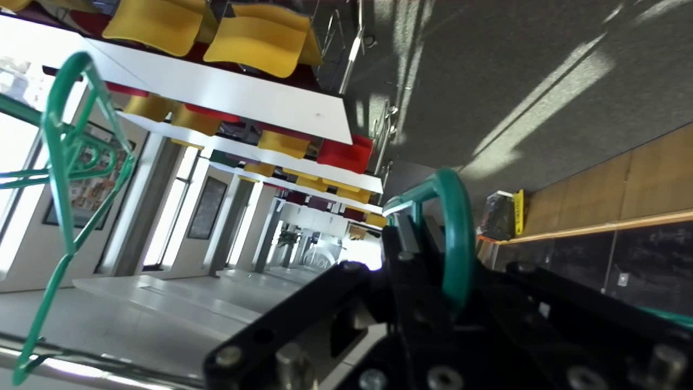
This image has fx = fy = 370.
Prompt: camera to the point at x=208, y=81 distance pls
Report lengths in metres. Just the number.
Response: 2.18

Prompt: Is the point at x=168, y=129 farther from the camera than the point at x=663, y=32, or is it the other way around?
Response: point at x=168, y=129

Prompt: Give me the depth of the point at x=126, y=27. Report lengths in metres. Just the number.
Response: 1.86

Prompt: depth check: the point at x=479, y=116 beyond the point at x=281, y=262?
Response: no

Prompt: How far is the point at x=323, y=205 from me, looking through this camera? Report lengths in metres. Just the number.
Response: 8.15

